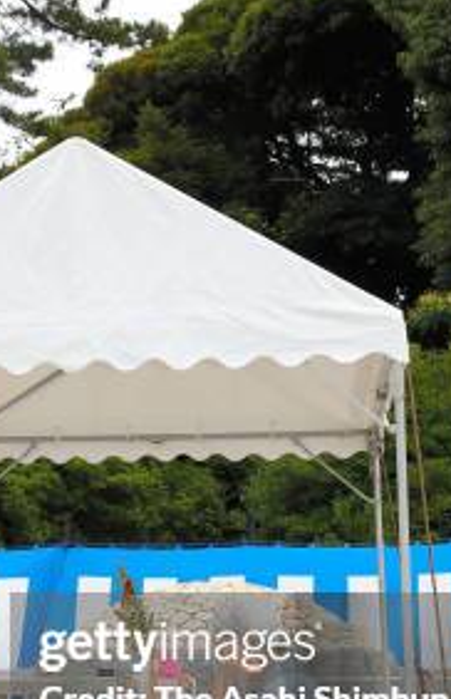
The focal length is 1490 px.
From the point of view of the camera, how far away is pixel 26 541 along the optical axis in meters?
18.7

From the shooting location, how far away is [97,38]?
18200 mm

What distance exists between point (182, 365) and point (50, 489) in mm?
12718

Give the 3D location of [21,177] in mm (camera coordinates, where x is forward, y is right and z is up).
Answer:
(7381, -1016, 855)

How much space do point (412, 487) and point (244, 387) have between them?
8.09m

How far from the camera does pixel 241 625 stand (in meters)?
7.06

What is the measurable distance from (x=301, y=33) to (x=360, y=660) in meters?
22.5

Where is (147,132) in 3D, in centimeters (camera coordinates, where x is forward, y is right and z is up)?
(2927, -153, 424)

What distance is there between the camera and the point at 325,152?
1201 inches

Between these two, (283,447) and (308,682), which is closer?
(308,682)

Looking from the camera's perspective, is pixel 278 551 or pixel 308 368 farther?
pixel 278 551

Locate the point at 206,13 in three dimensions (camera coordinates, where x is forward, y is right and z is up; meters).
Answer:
(32.44, -0.41, 7.23)

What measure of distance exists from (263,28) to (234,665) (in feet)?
73.2

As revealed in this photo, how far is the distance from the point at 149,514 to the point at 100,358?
13534 mm

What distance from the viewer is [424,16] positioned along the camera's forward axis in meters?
23.4

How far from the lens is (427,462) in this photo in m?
16.9

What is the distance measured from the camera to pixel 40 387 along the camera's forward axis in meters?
9.61

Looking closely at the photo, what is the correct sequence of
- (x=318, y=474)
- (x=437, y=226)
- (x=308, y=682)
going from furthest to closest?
(x=437, y=226) > (x=318, y=474) > (x=308, y=682)

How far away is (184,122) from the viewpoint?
3018cm

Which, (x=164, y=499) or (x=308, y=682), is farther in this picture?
(x=164, y=499)

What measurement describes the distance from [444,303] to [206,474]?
4.16m

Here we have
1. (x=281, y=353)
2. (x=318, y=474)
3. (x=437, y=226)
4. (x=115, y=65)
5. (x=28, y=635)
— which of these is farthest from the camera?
(x=115, y=65)

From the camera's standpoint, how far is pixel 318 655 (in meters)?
4.87
